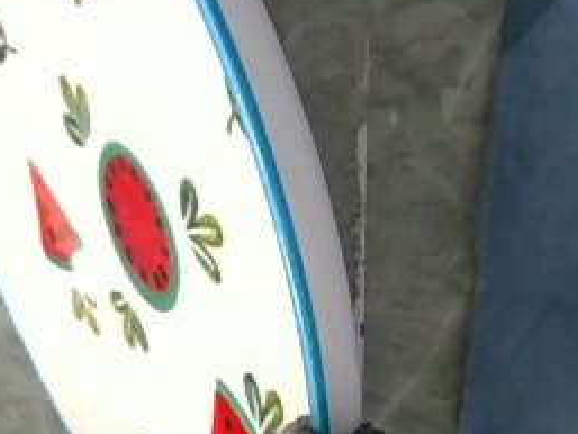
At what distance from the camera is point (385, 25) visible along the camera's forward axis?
21.4cm

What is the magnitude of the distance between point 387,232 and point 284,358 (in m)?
0.076

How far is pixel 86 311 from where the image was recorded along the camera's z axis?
256 millimetres

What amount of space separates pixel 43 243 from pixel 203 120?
111 millimetres

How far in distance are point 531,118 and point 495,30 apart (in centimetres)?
2.1

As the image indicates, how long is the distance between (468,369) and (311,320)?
118 millimetres

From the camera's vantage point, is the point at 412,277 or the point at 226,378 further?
the point at 412,277

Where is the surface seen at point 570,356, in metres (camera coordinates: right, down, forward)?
(0.071, 0.035, 0.216)

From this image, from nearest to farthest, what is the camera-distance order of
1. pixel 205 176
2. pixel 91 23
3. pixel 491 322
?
1. pixel 205 176
2. pixel 91 23
3. pixel 491 322

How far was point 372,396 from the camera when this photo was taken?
0.261 m

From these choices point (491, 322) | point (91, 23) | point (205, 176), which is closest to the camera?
point (205, 176)

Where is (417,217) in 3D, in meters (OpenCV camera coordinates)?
(0.033, 0.000, 0.229)

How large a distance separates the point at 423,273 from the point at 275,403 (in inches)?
2.83

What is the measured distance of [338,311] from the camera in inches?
5.21

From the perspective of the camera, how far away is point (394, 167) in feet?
0.743

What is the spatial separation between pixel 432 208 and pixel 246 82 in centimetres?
10.6

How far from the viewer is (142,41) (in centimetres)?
18.3

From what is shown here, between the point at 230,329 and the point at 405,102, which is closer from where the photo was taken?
the point at 230,329

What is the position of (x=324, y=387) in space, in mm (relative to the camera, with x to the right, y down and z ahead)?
(5, 26, 132)

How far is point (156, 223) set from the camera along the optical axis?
205 mm

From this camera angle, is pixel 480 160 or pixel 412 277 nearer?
pixel 480 160

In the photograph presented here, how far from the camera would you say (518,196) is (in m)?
0.208

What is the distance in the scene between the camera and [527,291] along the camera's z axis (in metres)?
0.216
